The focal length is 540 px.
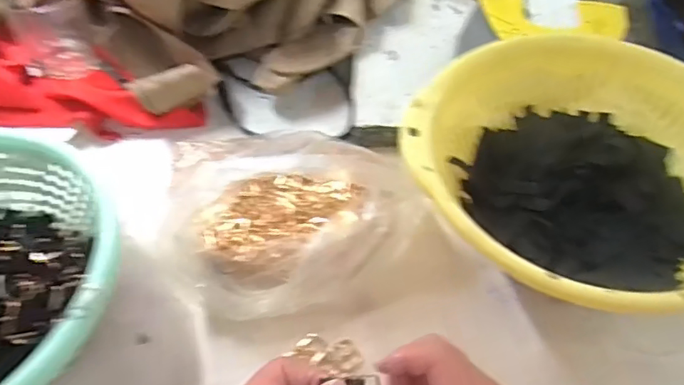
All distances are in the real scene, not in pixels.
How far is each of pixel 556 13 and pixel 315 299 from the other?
0.49 m

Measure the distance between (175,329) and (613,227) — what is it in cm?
37.2

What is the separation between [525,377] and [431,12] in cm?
45.7

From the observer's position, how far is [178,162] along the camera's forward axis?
1.804ft

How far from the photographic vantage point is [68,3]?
23.97 inches

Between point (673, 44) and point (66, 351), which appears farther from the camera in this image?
point (673, 44)

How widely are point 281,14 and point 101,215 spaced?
0.34 metres

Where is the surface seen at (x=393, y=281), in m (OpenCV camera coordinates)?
(0.045, 0.075, 0.453)

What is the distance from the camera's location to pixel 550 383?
1.331 ft

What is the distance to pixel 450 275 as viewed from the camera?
0.45m

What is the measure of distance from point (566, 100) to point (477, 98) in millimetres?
94

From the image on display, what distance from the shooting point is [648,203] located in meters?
0.45

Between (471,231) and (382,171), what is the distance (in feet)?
0.50

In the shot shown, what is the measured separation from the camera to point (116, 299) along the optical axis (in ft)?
1.55

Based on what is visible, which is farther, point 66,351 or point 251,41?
point 251,41

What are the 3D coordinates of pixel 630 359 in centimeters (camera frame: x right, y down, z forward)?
(22.5, 13.0, 40.4)

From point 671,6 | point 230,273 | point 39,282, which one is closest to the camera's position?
point 39,282

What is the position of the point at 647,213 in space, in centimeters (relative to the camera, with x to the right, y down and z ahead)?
(26.6, 1.8, 44.4)

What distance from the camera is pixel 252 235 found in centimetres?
48.1

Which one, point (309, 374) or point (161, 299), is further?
point (161, 299)

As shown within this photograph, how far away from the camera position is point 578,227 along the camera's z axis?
1.448 ft

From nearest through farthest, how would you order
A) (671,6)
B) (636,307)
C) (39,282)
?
(636,307) < (39,282) < (671,6)

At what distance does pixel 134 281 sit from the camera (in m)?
0.48
